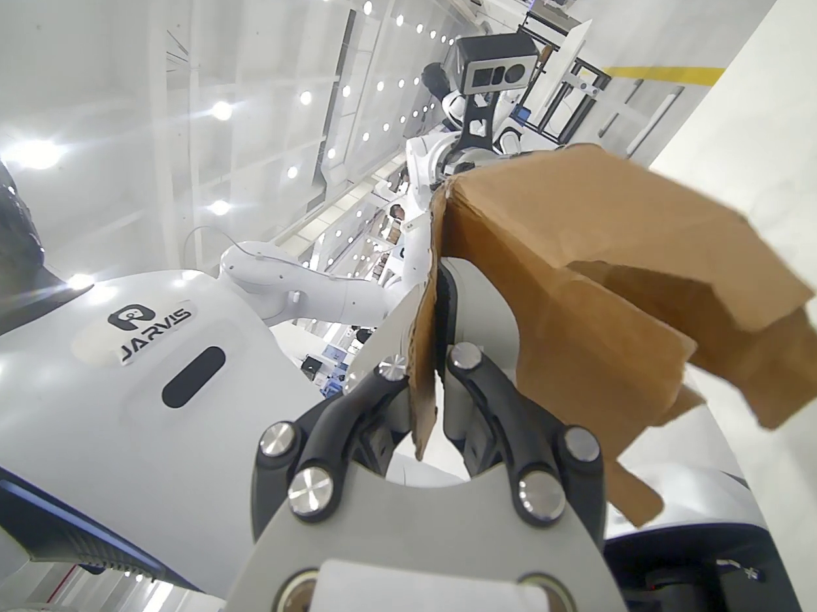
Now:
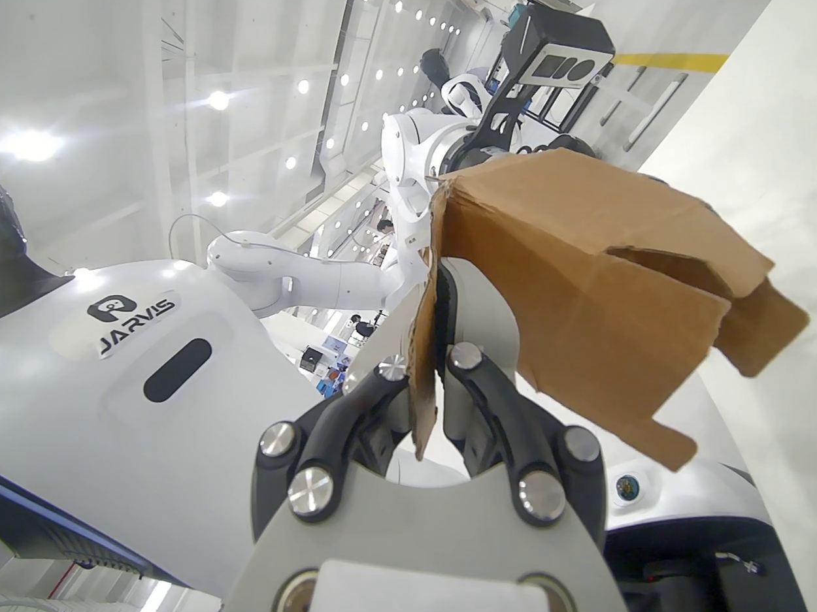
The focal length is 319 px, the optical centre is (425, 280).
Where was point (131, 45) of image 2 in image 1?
[137, 56]
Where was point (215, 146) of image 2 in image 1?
[218, 155]
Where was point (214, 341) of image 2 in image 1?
[227, 349]
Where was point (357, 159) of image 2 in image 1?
[358, 168]
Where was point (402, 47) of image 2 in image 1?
[403, 59]
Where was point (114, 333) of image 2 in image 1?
[134, 341]
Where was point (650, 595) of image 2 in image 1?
[652, 603]
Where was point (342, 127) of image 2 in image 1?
[344, 137]
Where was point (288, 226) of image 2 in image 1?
[289, 235]
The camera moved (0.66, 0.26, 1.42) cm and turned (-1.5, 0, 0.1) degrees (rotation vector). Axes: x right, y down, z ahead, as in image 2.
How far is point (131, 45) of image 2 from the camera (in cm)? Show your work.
In image 1: (137, 56)
Lens distortion: too large to triangulate
Depth by eye ~ 295.1 cm
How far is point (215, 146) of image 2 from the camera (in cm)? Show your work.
In image 1: (218, 155)
Lens distortion: too large to triangulate
Depth by eye ~ 435.2 cm
